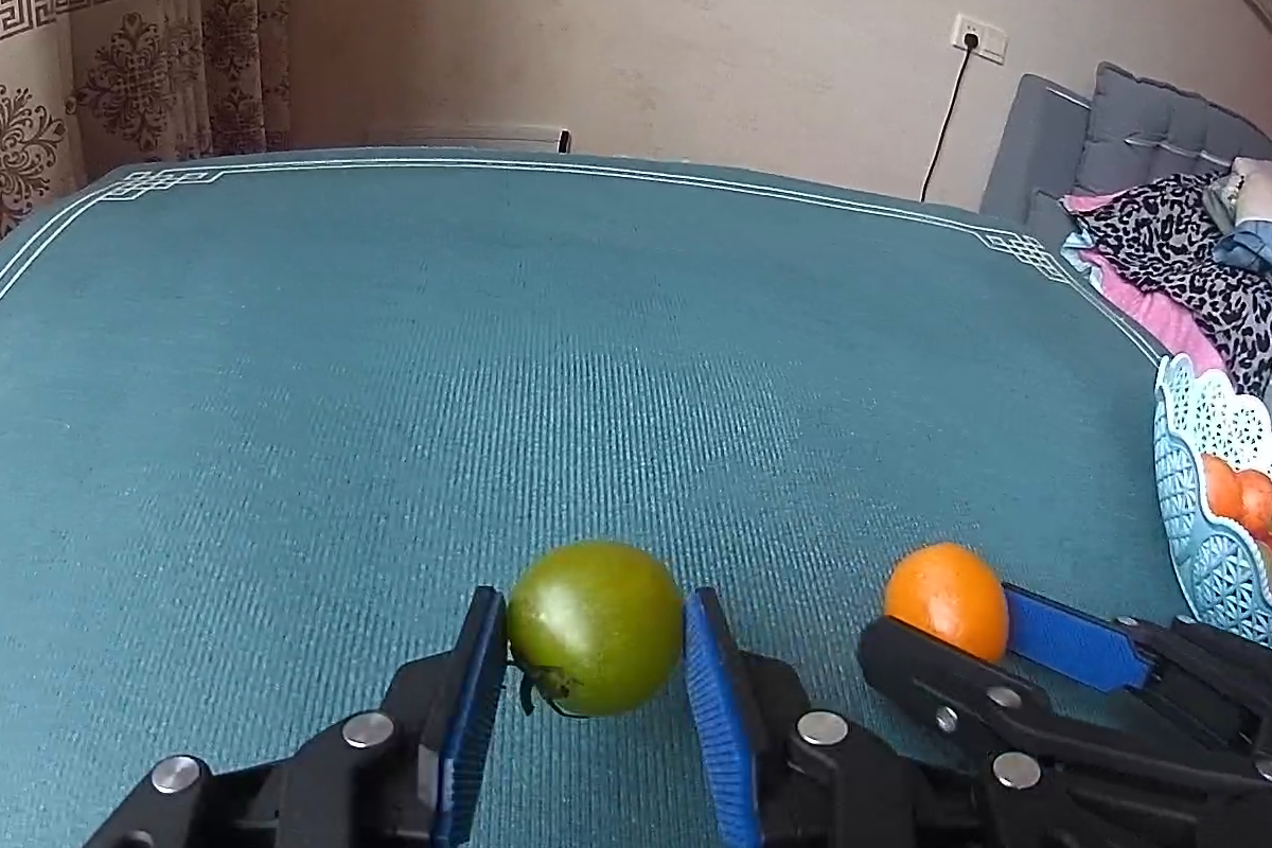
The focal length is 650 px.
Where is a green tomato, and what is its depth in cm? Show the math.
Position in the image: (594, 613)
Opposite edges: (592, 540), (599, 714)
Apparent size = √((599 − 592)² + (714 − 540)²) = 174 px
Physical size ≈ 3.3 cm
Distance = focal length × physical size ÷ apparent size = 650 × 3.3 ÷ 174 = 12.3 cm
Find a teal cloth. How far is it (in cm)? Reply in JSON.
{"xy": [211, 455], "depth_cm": 18.7}
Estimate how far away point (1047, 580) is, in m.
0.195
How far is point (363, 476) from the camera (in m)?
0.192
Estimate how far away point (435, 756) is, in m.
0.074
